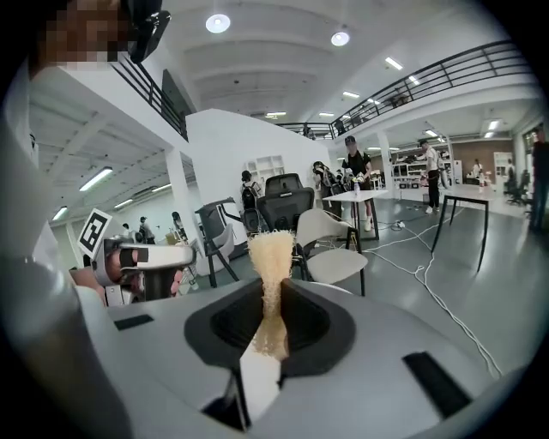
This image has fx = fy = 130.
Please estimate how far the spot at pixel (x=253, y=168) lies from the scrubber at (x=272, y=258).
approximately 332.5 cm
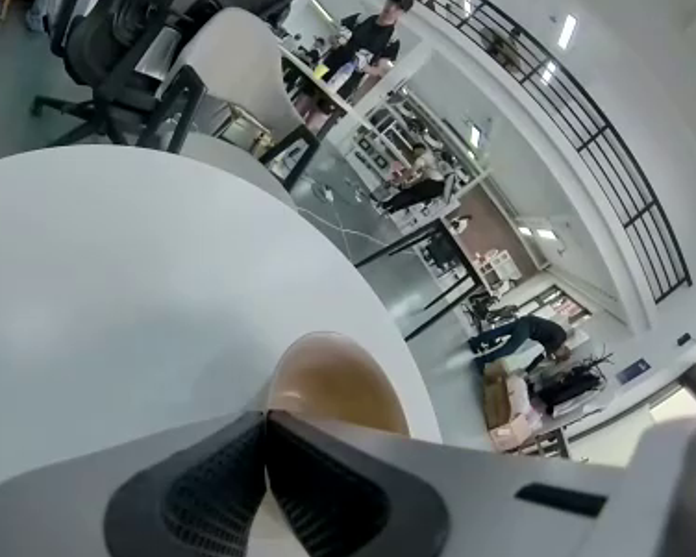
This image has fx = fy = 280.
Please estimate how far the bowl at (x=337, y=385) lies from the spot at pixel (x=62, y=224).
approximately 18.4 cm
